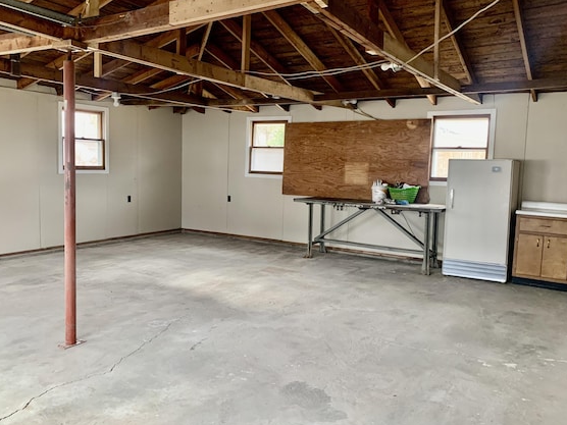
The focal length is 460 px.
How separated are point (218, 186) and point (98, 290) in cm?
456

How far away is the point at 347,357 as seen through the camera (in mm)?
3634

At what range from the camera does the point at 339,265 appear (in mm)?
7063

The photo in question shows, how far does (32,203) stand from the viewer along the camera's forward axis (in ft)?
23.4

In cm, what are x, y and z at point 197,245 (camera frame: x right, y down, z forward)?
(-161, 61, 847)

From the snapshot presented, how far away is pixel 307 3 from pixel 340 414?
2447 millimetres

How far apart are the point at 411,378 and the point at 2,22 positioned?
3705 millimetres

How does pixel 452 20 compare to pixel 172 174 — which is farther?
pixel 172 174

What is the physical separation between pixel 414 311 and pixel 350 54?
3555 millimetres

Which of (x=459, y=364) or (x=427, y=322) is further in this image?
(x=427, y=322)

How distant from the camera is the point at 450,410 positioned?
2878mm

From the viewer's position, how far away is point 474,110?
22.5 feet

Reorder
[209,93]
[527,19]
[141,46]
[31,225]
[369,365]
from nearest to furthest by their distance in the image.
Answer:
[369,365] → [141,46] → [527,19] → [31,225] → [209,93]

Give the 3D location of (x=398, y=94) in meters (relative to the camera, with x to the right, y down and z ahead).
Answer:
(1.61, -1.66, 6.46)

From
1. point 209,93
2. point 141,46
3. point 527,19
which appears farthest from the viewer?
point 209,93

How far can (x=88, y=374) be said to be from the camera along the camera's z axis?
3.17 meters

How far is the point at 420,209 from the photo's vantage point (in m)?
6.38

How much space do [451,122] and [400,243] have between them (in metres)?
2.04

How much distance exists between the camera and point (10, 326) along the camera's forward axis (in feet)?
13.1

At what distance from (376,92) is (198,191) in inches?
183

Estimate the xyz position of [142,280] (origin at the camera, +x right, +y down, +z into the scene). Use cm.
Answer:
(-180, 87, 575)

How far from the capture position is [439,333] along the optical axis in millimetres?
4232

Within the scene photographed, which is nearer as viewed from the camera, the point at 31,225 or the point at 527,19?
the point at 527,19
